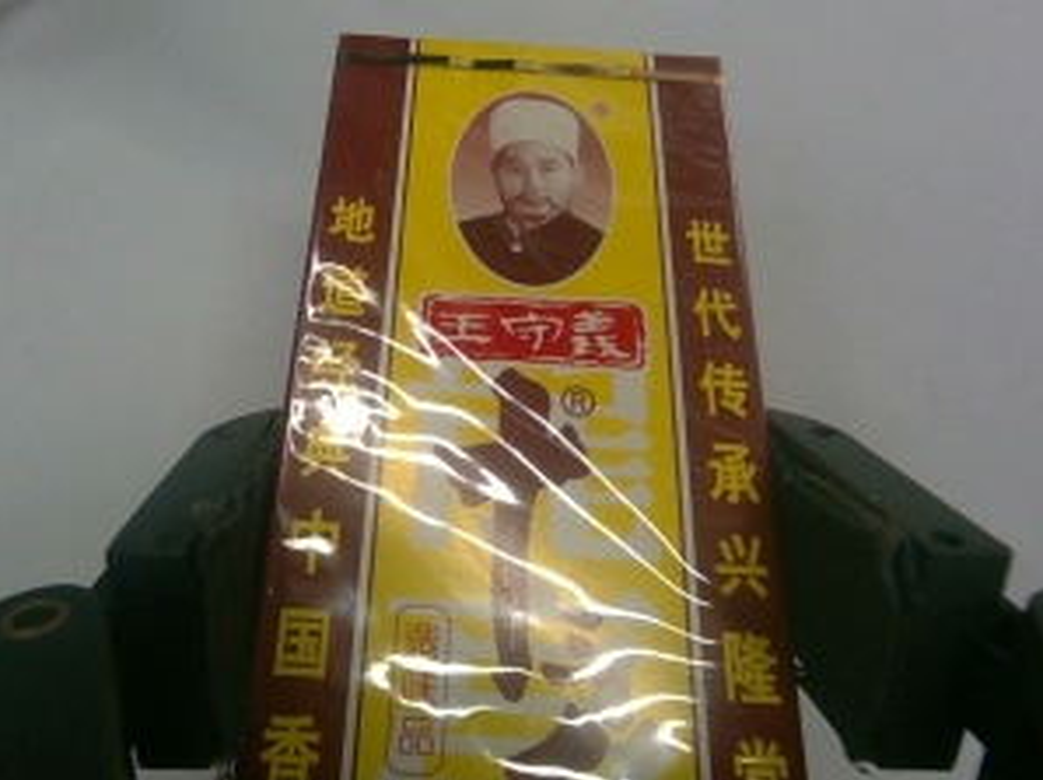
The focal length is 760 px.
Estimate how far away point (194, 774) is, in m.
0.111
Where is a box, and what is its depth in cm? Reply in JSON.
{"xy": [523, 676], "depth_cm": 7.7}
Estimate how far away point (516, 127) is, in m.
0.104
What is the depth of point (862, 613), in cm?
7.2
